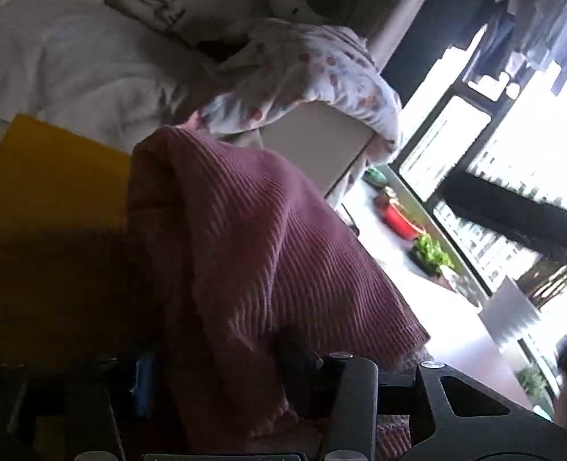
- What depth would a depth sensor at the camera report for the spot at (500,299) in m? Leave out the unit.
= 1.853
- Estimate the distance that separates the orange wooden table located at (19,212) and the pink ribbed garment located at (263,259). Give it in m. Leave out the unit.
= 0.133
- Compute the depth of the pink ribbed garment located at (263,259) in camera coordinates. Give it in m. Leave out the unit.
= 0.139
